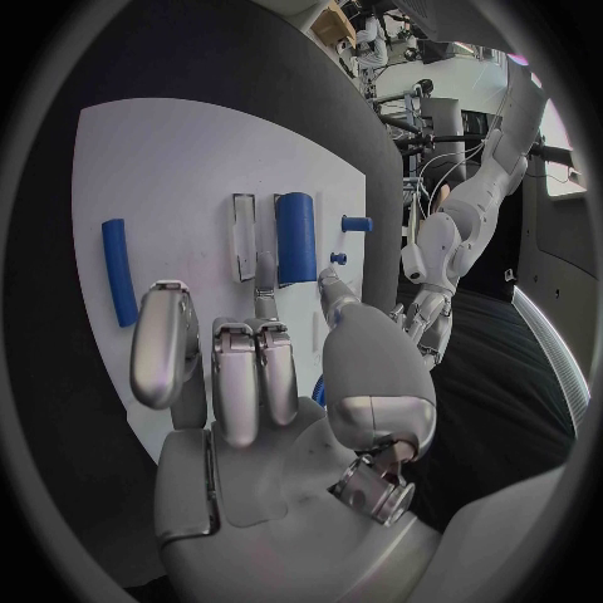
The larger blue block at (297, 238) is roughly 29 mm across.
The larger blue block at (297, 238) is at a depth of 126 mm.
